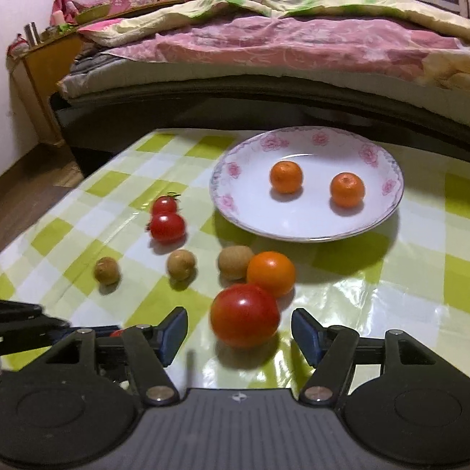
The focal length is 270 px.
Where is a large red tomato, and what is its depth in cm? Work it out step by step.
Position in the image: (245, 315)
Opposite edges: (210, 315), (280, 315)
Size in pixels = 280 − 210 = 70 px
Physical size ≈ 4.2 cm
Depth = focal length × physical size ÷ size in pixels = 270 × 4.2 ÷ 70 = 16.2 cm
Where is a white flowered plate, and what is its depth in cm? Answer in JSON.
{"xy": [248, 213], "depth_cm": 24.5}
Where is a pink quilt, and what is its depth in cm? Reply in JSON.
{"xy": [309, 47], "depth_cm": 22.2}
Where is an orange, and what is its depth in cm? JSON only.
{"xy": [271, 273], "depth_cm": 17.8}
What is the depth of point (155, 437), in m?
0.042
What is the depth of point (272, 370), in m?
0.161
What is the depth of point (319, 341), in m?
0.099
